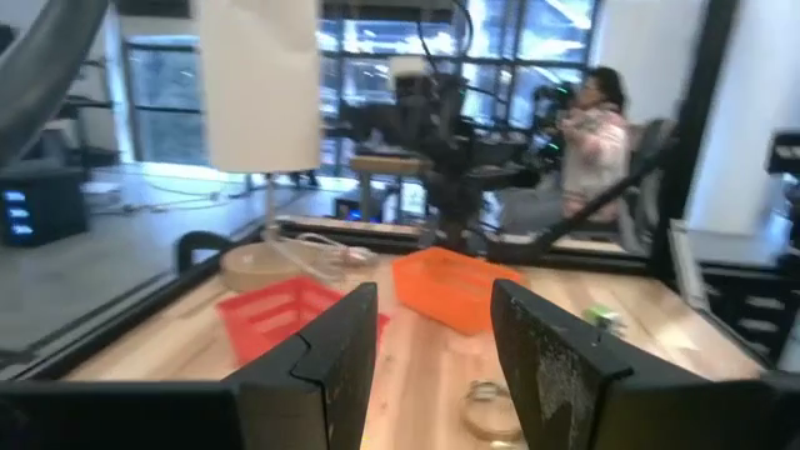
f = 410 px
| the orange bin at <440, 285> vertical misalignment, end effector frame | down by 17.4 cm |
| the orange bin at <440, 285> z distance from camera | 48.4 cm |
